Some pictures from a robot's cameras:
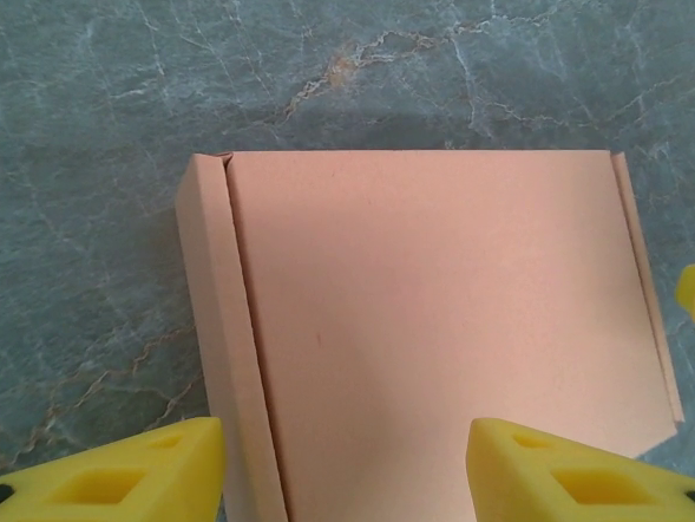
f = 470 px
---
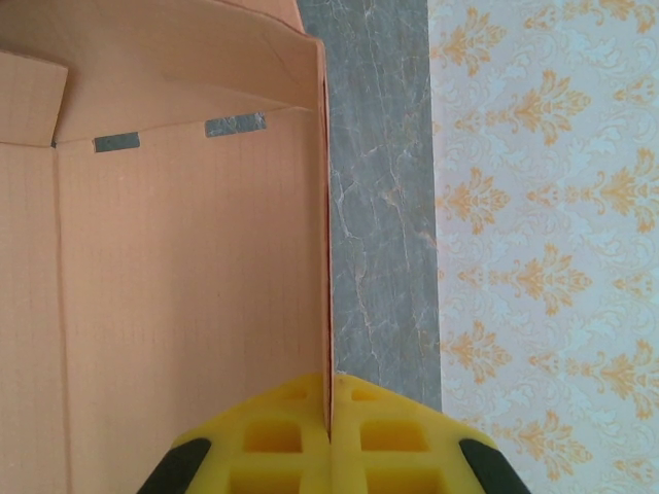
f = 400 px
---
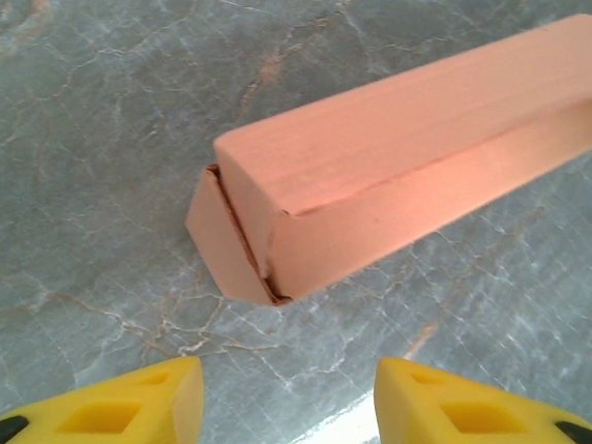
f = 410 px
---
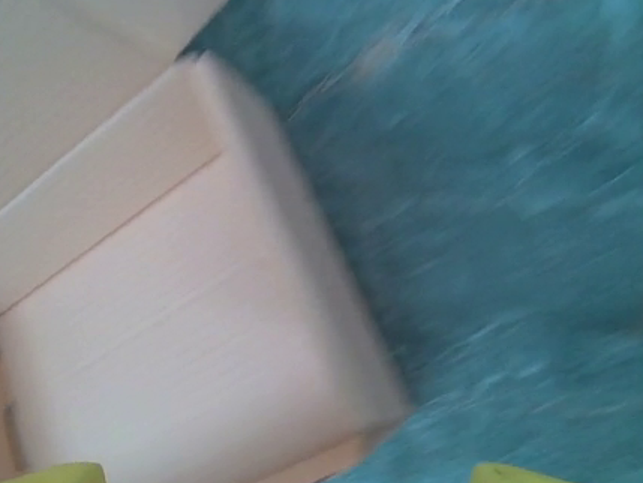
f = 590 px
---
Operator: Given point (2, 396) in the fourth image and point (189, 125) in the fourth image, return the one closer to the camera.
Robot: Point (2, 396) in the fourth image and point (189, 125) in the fourth image differ in depth, and the closer of them is point (189, 125) in the fourth image.
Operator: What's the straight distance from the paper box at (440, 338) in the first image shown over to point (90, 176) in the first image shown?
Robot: Going straight from the paper box at (440, 338) in the first image shown to point (90, 176) in the first image shown covers 101 mm.
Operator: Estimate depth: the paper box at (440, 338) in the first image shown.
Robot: The scene depth at the paper box at (440, 338) in the first image shown is 118 mm.
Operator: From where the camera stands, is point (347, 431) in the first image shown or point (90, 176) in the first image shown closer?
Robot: In the comparison between point (347, 431) in the first image shown and point (90, 176) in the first image shown, the closer to the camera is point (347, 431) in the first image shown.
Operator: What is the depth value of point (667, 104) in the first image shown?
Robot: The camera sees point (667, 104) in the first image shown at a depth of 283 mm.
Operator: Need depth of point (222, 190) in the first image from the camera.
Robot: The camera is separated from point (222, 190) in the first image by 98 mm.
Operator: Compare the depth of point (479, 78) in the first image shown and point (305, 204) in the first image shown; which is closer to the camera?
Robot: From the camera's viewpoint, the closer of point (479, 78) in the first image shown and point (305, 204) in the first image shown is point (305, 204) in the first image shown.
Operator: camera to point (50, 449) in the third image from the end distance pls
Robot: Point (50, 449) in the third image from the end sits 138 mm from the camera.
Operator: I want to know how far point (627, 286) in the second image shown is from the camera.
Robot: In camera coordinates, point (627, 286) in the second image shown has a depth of 304 mm.
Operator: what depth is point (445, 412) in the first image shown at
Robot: From the lens, point (445, 412) in the first image shown is about 114 mm away.
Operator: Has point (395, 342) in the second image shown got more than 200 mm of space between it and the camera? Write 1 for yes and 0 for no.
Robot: 1
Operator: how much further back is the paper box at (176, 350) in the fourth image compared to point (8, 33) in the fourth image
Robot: The camera's distance to the paper box at (176, 350) in the fourth image is greater than its distance to point (8, 33) in the fourth image by 70 mm.
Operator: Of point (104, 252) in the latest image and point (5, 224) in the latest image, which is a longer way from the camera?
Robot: Of point (104, 252) in the latest image and point (5, 224) in the latest image, the one farther from the camera is point (104, 252) in the latest image.
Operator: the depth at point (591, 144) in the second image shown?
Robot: Point (591, 144) in the second image shown lies at roughly 311 mm from the camera.
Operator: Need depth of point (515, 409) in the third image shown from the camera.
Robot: From the lens, point (515, 409) in the third image shown is about 68 mm away.
